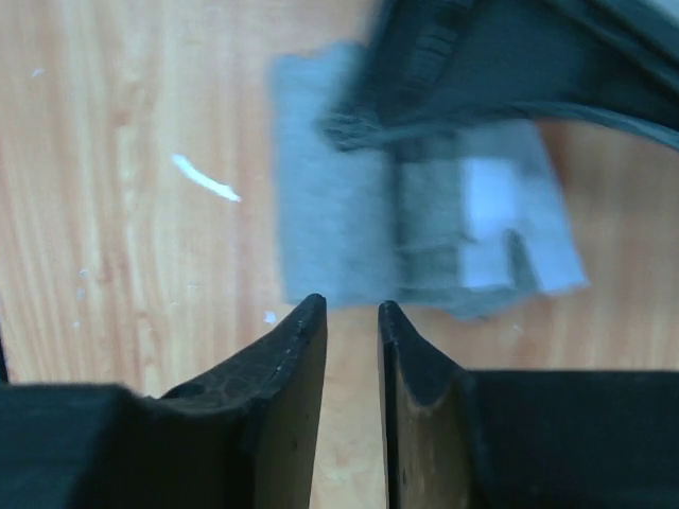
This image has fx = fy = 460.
Less than 14 centimetres from the camera: is that where pixel (63, 251) is? (Y/N)
N.
I need the actual distance from pixel (599, 298) to pixel (539, 406), not the on-screen one. (Unit: cm)
20.7 centimetres.
How far into the scene is pixel (7, 282), counting from the camera, in cm?
23.2 centimetres.
Which would the camera see as farther away: pixel (9, 135) or pixel (539, 406)?
Pixel (9, 135).
